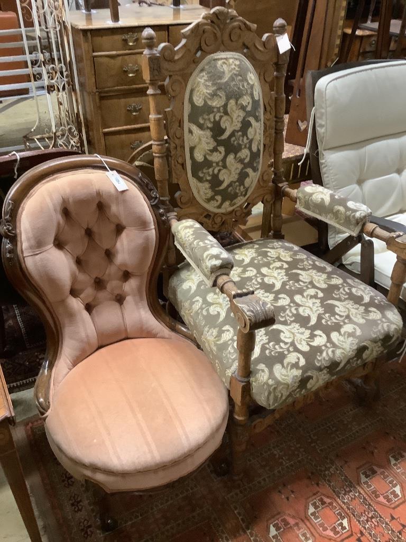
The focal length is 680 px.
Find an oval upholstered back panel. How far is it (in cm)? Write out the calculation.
Position in the image: (89, 260)
Edges: (74, 171), (103, 344)
Apparent size = sqrt((103 - 74)^2 + (344 - 171)^2) = 175 px
Actual size ≈ 53.4 cm
Depth = focal length * actual size / apparent size = 680 * 53.4 / 175 = 207.5 cm
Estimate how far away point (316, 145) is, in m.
2.52
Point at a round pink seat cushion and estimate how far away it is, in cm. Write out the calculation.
Position in the image: (138, 413)
Edges: (50, 441), (224, 387)
Apparent size = sqrt((224 - 50)^2 + (441 - 387)^2) = 182 px
Actual size ≈ 51.2 cm
Depth = focal length * actual size / apparent size = 680 * 51.2 / 182 = 191.3 cm
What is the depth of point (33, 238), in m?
1.94
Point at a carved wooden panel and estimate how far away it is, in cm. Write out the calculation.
Position in the image: (177, 80)
Edges: (204, 225), (214, 8)
Apparent size = sqrt((214 - 204)^2 + (225 - 8)^2) = 217 px
Actual size ≈ 68.7 cm
Depth = focal length * actual size / apparent size = 680 * 68.7 / 217 = 215.3 cm
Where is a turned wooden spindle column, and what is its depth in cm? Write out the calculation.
Position in the image: (279, 133)
Edges: (276, 238), (280, 19)
Apparent size = sqrt((280 - 276)^2 + (238 - 19)^2) = 219 px
Actual size ≈ 76.8 cm
Depth = focal length * actual size / apparent size = 680 * 76.8 / 219 = 238.5 cm
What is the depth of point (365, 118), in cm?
250.8
